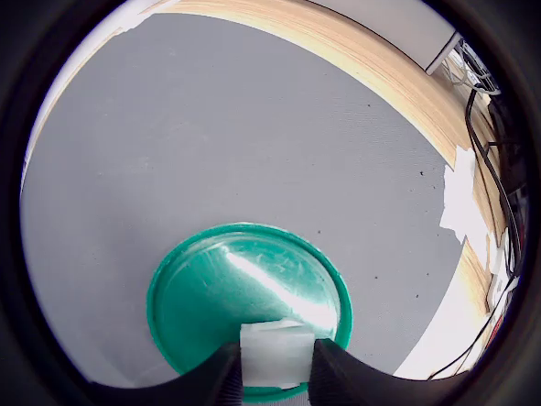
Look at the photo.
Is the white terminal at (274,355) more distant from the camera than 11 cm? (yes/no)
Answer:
No
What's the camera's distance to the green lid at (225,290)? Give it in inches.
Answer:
3.7 in
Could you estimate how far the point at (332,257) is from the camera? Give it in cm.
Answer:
10.5 cm
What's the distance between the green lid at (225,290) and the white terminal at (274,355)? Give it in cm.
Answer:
3.4 cm
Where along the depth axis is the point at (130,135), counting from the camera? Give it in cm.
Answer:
11.0 cm
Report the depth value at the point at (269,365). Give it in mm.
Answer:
70 mm
